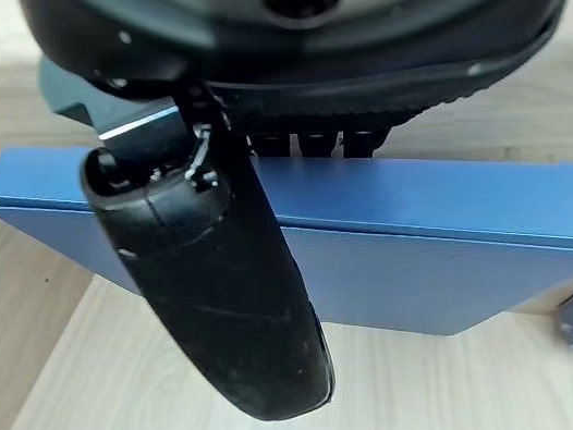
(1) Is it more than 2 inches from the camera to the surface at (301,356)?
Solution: yes
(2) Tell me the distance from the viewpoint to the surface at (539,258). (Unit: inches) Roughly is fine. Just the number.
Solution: 4
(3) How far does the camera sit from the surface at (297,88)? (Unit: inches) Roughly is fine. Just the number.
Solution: 2
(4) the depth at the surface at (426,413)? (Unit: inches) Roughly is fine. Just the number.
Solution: 10
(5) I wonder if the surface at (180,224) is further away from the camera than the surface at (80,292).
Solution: no
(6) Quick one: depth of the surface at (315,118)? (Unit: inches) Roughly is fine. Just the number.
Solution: 3
